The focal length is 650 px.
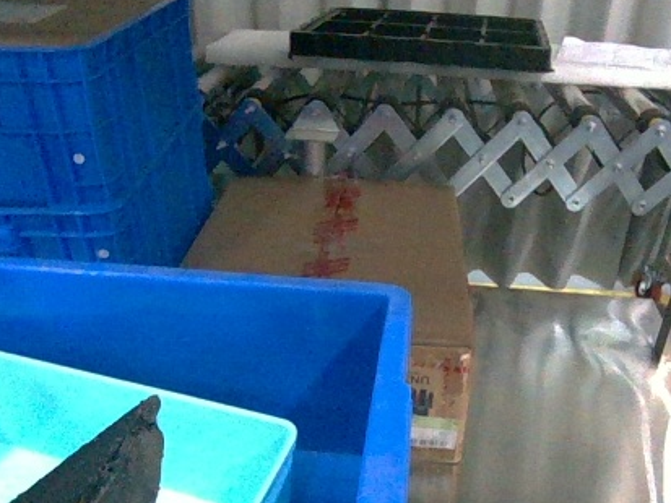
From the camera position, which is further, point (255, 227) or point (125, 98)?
point (255, 227)

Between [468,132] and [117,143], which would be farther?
[468,132]

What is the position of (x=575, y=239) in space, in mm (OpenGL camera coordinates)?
(659, 33, -1754)

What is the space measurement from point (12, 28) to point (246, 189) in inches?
16.91

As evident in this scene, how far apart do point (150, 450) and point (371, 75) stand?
1.177 meters

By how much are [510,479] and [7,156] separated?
67.6cm

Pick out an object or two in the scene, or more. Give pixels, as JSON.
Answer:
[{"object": "shiny floor", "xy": [554, 434]}]

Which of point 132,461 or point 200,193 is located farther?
point 200,193

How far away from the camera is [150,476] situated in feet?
0.313

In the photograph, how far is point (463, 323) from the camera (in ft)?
2.522

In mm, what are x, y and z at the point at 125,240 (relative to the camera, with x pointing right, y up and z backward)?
(-228, 11, -720)

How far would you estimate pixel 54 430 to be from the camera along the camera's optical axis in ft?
1.802

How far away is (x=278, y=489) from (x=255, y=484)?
62 millimetres

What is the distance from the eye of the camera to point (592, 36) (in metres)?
1.550

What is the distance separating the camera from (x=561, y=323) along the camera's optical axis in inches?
41.81

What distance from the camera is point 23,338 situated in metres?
0.563

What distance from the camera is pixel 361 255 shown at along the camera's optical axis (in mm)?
892

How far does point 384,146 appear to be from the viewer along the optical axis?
3.720 feet
